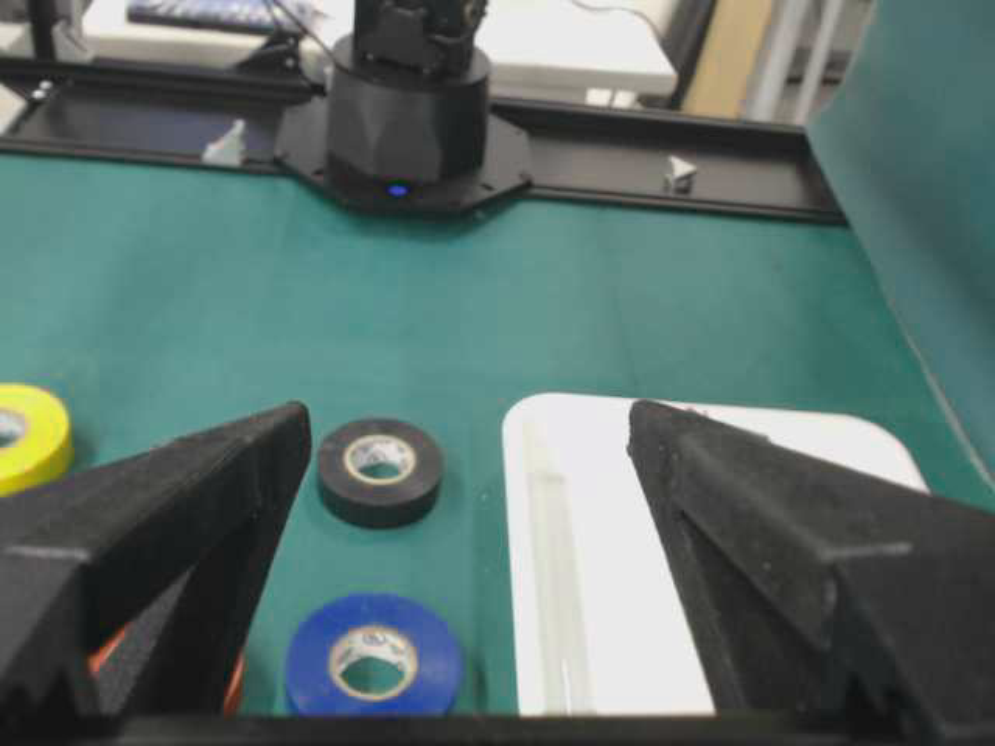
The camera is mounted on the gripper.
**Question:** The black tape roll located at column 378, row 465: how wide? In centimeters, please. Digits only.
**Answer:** 6.2

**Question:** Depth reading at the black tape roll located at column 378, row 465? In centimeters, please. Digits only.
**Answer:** 53.8

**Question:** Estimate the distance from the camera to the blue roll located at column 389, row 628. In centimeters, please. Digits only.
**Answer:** 43.8

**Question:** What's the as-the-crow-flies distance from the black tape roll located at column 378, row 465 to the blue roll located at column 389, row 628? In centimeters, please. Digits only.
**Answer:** 11.9

